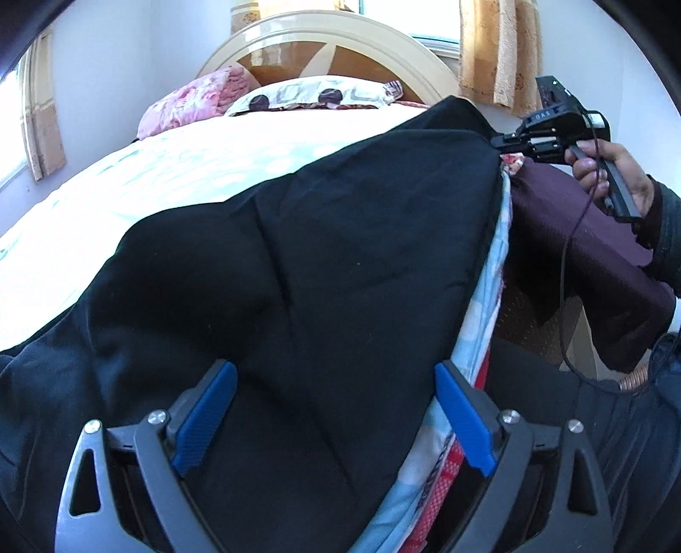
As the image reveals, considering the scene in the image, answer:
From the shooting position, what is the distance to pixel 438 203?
162 millimetres

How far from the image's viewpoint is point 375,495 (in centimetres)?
7.6

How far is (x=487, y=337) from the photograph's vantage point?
0.133 metres

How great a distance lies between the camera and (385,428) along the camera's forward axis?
9.3 centimetres

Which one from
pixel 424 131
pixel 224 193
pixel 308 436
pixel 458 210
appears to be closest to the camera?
pixel 308 436

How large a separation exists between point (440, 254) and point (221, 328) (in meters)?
0.124

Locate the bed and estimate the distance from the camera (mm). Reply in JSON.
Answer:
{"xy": [170, 169], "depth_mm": 326}

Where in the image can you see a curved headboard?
[324,38]

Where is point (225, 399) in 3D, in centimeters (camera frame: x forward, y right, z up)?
(9.1, -4.3, -4.3)

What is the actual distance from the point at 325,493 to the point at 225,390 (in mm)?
57

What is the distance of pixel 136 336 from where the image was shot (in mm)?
98

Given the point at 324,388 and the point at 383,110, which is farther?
the point at 383,110

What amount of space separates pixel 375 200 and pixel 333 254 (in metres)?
0.053

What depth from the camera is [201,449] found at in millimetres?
69

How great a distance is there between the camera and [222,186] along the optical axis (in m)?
0.246

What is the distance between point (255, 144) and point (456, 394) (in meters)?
0.436

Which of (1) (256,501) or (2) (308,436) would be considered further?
(2) (308,436)

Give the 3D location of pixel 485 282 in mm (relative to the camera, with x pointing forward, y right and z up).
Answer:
(153, 103, 6)

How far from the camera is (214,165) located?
1.007ft
